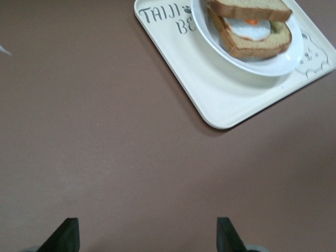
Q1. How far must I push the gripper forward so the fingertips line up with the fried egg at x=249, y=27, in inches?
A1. 9.8 inches.

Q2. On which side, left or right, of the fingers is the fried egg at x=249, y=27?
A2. Right.

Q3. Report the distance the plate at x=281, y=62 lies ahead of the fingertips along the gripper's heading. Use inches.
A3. 10.8 inches.

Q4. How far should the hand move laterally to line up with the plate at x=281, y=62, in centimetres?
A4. 22.7 centimetres right.

